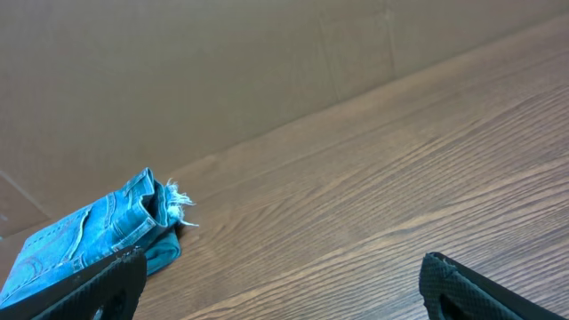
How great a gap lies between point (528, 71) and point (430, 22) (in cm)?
21.7

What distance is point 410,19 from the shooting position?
603mm

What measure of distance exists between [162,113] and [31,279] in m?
0.333

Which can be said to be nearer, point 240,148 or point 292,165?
point 292,165

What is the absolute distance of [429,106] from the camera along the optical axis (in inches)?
19.82

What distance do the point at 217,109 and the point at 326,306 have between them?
1.450 ft

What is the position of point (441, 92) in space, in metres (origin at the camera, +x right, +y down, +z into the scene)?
(0.288, -0.125, 0.530)

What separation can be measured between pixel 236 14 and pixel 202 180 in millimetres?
308

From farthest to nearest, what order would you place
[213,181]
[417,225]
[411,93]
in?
[411,93] → [213,181] → [417,225]

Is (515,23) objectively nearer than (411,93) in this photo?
No

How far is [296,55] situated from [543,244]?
480mm

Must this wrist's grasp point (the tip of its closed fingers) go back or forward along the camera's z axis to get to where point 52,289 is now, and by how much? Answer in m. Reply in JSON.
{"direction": "back", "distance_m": 0.032}

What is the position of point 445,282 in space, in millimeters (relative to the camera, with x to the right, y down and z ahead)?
(46, 35, 82)

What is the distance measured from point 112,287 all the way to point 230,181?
426 millimetres

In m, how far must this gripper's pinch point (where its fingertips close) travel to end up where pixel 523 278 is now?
0.239

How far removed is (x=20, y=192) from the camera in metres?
0.575

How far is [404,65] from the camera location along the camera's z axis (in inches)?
25.45

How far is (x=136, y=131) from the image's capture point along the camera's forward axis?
572 millimetres

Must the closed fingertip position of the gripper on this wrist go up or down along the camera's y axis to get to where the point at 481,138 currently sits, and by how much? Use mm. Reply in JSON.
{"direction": "up", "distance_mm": 64}

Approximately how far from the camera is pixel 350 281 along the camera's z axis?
27.3 cm

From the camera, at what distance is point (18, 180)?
56.4 cm

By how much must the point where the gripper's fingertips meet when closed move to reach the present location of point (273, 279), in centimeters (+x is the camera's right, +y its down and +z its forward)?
(-1.2, 9.1, 20.7)

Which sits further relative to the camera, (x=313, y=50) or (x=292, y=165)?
(x=313, y=50)

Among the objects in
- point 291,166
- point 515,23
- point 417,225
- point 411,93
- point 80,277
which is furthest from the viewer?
point 515,23

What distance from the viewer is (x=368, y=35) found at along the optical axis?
0.597 meters

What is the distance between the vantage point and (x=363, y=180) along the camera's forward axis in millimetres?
393

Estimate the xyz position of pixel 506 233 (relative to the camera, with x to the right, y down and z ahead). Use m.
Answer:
(0.203, 0.067, 0.263)
